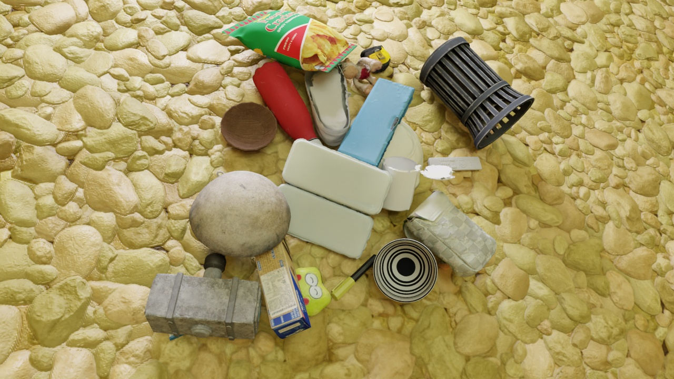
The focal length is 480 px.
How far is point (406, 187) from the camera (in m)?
0.943
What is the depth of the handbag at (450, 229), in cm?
96.3
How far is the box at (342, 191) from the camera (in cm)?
93.9
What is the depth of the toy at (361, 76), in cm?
113.4
